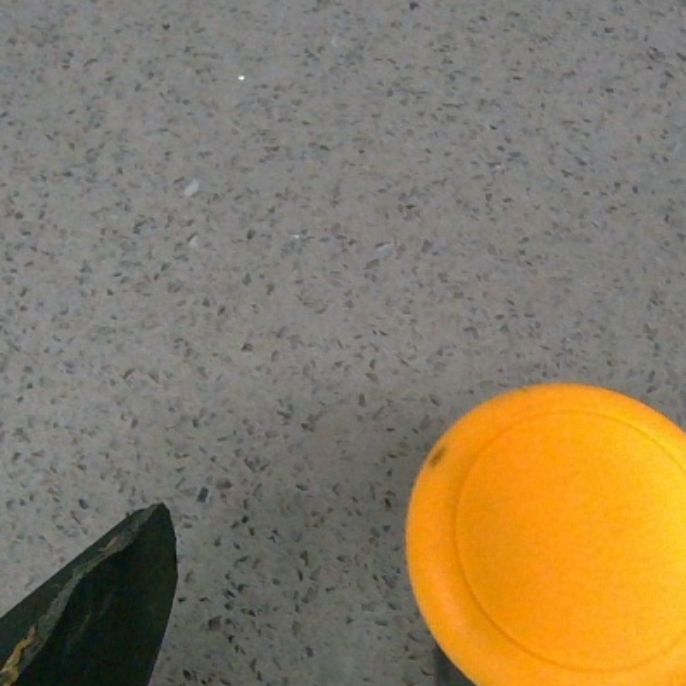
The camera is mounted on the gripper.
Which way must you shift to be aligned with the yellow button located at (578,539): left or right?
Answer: right
